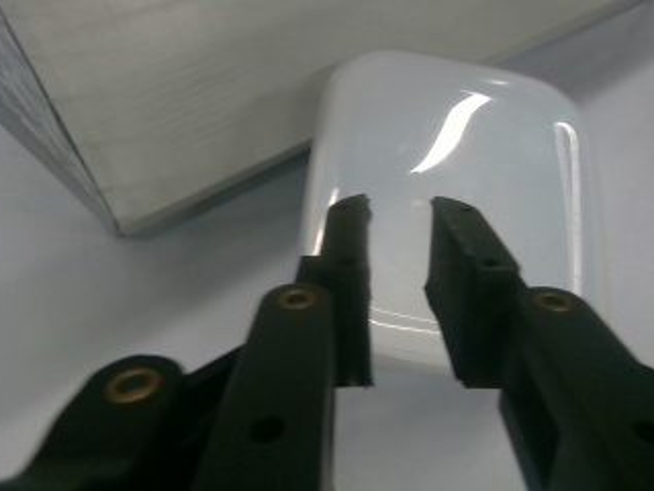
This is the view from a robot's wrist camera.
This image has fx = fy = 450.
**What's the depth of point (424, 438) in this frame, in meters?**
0.190 meters

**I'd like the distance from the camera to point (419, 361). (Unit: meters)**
0.140 meters

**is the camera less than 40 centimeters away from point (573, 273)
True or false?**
true

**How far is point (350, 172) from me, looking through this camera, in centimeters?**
15.7 centimeters

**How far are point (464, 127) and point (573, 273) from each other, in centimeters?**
6.8 centimeters

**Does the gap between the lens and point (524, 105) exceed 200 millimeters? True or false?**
false

